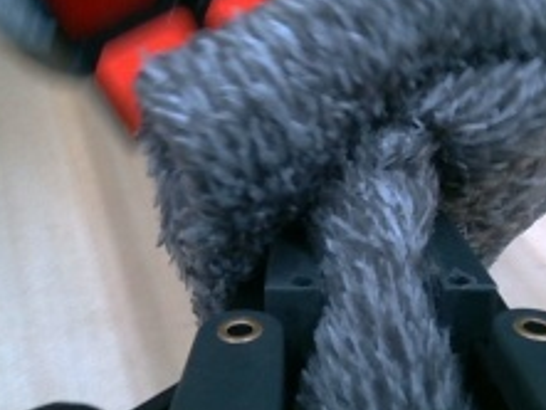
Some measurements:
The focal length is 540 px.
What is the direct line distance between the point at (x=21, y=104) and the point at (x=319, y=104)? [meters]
0.200 m

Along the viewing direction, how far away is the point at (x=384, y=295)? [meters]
0.072 m

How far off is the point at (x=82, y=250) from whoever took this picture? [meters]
0.197 m

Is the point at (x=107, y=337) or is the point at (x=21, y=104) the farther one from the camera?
the point at (x=21, y=104)

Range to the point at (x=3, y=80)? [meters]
0.249 m

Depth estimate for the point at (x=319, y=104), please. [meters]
0.079 m

